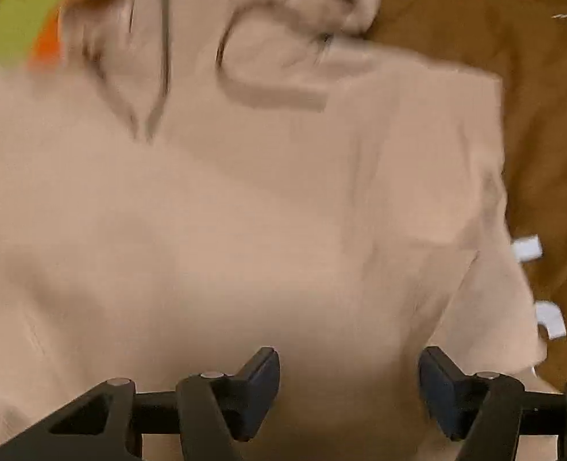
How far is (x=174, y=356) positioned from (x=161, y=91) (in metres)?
0.212

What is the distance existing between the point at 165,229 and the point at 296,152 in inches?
3.68

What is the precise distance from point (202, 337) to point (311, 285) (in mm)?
58

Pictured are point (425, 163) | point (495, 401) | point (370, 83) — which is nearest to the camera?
point (495, 401)

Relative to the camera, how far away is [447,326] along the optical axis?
18.3 centimetres

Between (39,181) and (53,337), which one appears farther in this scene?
(39,181)

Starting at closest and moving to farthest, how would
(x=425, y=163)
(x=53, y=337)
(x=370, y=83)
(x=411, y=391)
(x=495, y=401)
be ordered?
(x=495, y=401), (x=411, y=391), (x=53, y=337), (x=425, y=163), (x=370, y=83)

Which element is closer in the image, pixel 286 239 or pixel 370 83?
pixel 286 239

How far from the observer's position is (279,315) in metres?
0.198

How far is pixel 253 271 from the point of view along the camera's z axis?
21.7cm

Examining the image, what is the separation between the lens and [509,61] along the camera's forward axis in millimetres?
302

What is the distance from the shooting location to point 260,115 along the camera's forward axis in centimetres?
28.9

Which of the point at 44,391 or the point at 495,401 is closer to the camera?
the point at 495,401

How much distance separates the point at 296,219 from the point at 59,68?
0.295 meters

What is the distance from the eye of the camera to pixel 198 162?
0.271 meters

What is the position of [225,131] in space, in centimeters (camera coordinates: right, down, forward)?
(-4.0, -6.6, 28.4)

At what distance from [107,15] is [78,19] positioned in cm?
4.0

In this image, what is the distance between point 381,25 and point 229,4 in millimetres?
148

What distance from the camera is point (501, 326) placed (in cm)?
17.6

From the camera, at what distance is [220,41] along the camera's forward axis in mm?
309

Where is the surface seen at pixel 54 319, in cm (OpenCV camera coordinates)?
(-12.1, 4.3, 19.8)

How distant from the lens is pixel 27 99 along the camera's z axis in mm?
330

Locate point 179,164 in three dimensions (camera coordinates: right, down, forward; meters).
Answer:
(-0.068, -0.043, 0.272)
